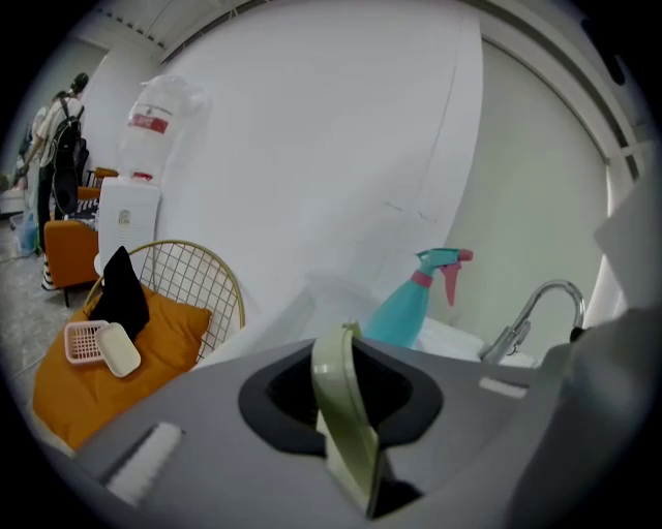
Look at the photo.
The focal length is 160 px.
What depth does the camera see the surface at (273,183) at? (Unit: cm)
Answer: 34.5
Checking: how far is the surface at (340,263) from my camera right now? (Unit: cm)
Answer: 33.5
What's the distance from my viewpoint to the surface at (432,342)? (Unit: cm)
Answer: 28.4
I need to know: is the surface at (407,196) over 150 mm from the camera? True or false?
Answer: True
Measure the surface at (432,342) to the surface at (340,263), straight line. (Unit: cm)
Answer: 26.9
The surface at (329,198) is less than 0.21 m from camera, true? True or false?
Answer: False
